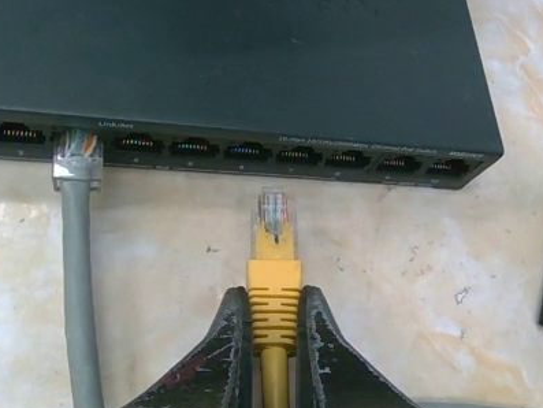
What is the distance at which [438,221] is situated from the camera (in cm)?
18.3

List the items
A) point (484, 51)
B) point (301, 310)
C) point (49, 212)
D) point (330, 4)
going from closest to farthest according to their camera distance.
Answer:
point (301, 310)
point (49, 212)
point (330, 4)
point (484, 51)

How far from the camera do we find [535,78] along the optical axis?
0.222 meters

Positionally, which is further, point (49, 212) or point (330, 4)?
point (330, 4)

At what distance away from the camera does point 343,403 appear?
3.12 inches

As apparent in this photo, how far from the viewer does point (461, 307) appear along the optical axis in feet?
0.563

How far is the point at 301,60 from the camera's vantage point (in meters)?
0.164

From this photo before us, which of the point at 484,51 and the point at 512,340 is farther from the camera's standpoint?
the point at 484,51

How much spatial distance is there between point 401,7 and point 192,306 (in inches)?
4.35

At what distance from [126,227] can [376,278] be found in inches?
2.80

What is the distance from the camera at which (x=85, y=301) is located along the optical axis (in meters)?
0.140

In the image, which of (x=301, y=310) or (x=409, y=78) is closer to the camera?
(x=301, y=310)

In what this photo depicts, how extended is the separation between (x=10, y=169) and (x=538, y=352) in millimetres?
158

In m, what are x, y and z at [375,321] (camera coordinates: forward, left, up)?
(0.163, -0.029, -0.033)

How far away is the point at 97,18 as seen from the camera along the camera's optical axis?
0.154m

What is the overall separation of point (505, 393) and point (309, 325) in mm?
82

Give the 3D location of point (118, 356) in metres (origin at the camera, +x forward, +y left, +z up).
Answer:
(0.143, 0.037, -0.037)

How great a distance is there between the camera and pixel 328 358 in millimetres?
98

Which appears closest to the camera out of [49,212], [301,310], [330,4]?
[301,310]

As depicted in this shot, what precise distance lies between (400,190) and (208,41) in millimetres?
73

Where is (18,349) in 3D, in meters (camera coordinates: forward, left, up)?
(0.139, 0.059, -0.034)

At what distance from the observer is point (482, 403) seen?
0.525ft

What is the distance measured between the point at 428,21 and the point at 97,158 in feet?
0.356
